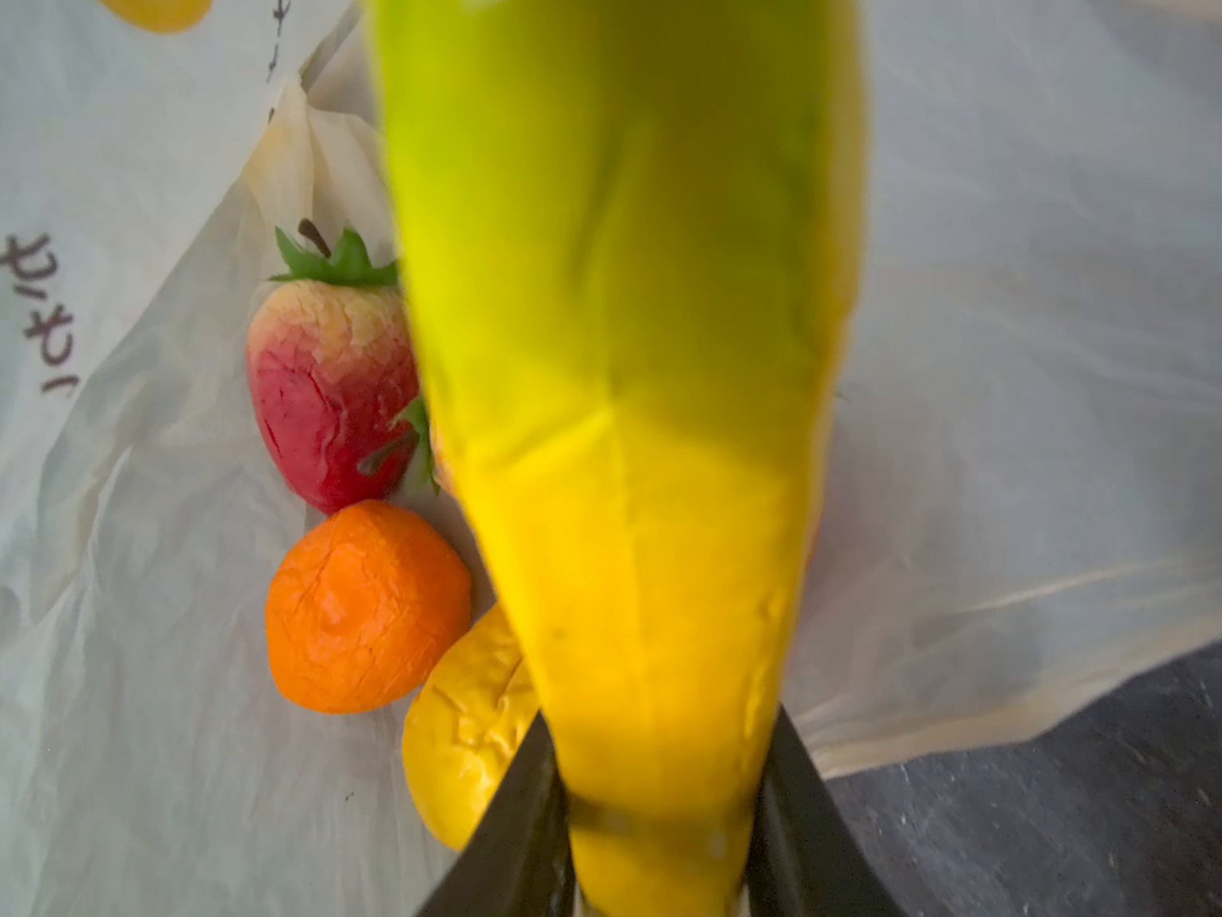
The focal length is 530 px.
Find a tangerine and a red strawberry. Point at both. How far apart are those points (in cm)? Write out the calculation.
Tangerine: pixel (370, 587), depth ~ 15.7 cm
Red strawberry: pixel (328, 339), depth ~ 16.2 cm
Offset in the image plane ~ 7.1 cm
Depth offset = 16.2 - 15.7 = 0.5 cm
Distance = sqrt(offset in the image plane**2 + depth offset**2) = sqrt(7.1**2 + 0.5**2) = 7.1 cm
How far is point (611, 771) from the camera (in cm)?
6.7
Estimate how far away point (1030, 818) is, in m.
0.158
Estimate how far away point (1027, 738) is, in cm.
16.0
